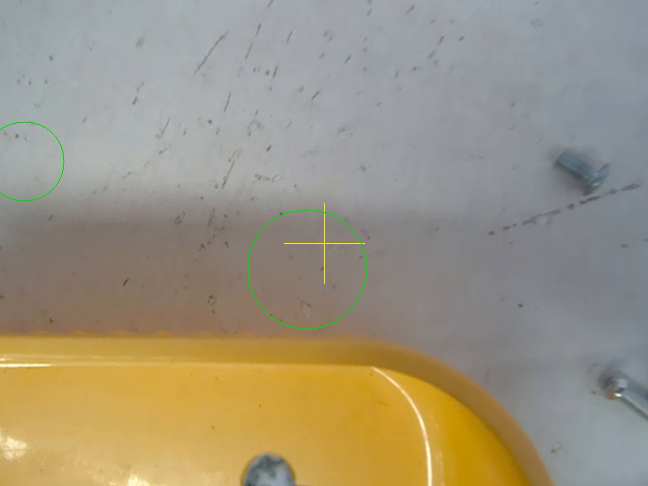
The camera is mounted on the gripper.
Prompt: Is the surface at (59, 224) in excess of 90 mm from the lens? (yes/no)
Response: Yes

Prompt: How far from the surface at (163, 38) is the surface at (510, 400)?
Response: 182 mm

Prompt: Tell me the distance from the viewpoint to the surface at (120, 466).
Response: 190 mm

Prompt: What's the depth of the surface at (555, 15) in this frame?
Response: 194 mm

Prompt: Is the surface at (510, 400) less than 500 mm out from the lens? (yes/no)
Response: Yes

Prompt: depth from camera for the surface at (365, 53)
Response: 192 mm

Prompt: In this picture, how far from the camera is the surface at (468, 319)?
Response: 195 mm

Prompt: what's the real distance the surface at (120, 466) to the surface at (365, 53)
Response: 175 mm

